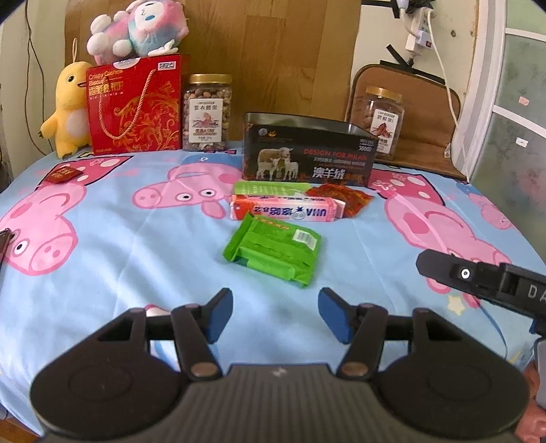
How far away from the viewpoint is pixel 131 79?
0.347 m

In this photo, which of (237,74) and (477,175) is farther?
(477,175)

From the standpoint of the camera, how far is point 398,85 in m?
0.521

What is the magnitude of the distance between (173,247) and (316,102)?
1.677 feet

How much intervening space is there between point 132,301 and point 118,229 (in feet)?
0.335

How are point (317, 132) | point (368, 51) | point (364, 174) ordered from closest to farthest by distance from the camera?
point (317, 132) → point (364, 174) → point (368, 51)

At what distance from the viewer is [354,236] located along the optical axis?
0.904 feet

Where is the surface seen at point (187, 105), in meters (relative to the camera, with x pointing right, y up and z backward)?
(-0.171, 0.238, -0.406)

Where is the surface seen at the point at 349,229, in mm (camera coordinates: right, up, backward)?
(80, 4, -284)

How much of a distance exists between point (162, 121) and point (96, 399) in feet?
1.610

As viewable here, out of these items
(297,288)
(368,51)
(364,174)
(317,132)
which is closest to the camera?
(297,288)

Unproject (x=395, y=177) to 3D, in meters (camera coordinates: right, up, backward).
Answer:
(0.228, 0.111, -0.455)

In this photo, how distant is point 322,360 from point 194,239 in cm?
16.2

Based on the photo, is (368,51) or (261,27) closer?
(261,27)

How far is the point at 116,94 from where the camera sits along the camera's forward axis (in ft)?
1.171

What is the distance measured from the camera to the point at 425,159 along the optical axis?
1.999 ft

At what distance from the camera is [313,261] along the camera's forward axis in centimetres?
22.3

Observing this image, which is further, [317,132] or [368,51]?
[368,51]

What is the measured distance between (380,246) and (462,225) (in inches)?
7.88

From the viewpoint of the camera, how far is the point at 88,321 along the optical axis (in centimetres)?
14.9

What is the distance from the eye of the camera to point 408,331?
0.083m

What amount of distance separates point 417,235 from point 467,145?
0.568m

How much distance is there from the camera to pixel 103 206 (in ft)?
0.865
